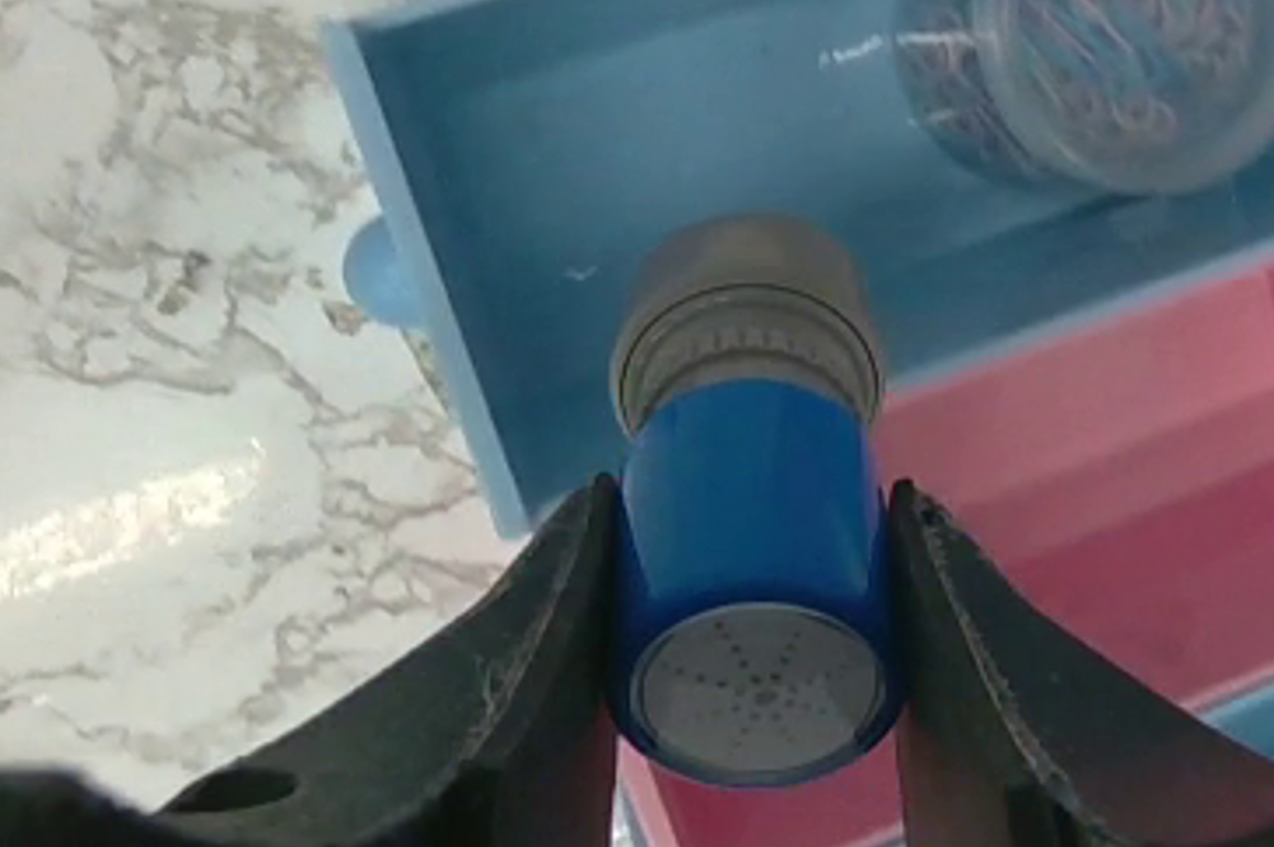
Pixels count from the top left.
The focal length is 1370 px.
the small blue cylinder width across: 2.3cm
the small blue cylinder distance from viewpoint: 11.7cm
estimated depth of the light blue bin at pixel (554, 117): 25.8cm
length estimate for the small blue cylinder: 3.9cm
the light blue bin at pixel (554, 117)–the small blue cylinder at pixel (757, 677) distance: 16.3cm
